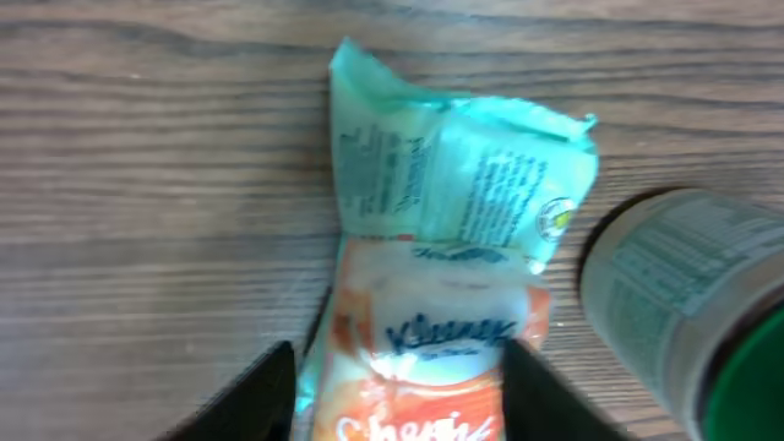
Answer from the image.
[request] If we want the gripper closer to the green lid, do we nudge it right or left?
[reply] Right
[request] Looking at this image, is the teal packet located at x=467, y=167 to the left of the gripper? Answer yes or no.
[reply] No
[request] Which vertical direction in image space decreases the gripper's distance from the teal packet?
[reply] Up
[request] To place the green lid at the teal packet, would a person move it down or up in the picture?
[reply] Up
